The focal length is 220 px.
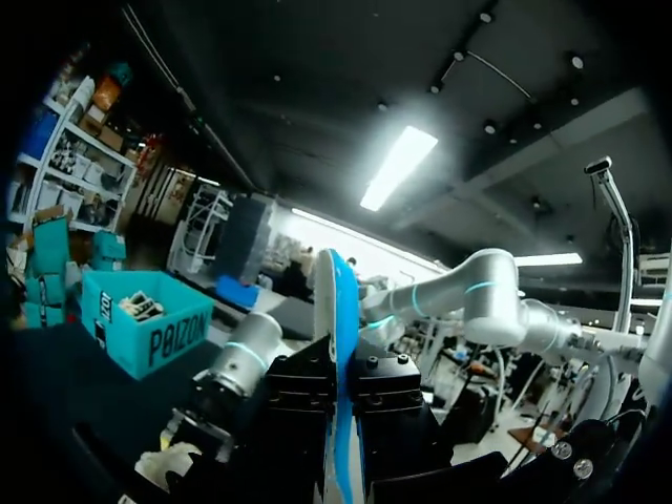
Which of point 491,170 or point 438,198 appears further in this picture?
point 438,198

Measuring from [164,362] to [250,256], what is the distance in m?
1.495

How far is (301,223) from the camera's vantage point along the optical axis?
18.251 feet

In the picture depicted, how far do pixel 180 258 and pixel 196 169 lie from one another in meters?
1.917

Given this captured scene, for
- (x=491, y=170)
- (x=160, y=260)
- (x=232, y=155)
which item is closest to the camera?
(x=491, y=170)

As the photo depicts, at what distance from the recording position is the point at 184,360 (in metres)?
0.482

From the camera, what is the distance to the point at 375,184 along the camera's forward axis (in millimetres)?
2738

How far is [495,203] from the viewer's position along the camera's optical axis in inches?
107.93

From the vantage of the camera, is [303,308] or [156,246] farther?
[156,246]

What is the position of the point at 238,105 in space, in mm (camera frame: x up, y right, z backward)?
(2521, -1701, -2729)

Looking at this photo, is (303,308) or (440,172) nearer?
(303,308)

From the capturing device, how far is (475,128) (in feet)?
6.194

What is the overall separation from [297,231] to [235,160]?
2365mm

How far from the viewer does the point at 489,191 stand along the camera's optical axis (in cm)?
271.0

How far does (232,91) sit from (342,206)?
377.2cm

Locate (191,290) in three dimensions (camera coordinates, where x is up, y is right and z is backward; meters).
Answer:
(-0.118, -0.556, -0.680)

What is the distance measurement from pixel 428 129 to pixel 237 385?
2931mm

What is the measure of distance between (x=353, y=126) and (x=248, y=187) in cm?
358.9

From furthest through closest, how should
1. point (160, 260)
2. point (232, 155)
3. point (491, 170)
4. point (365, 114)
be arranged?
1. point (232, 155)
2. point (160, 260)
3. point (365, 114)
4. point (491, 170)

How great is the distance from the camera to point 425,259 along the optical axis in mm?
5538

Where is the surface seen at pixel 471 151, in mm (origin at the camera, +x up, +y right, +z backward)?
(1376, 1673, -2271)

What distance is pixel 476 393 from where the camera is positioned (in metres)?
1.434

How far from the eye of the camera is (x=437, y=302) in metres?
0.486
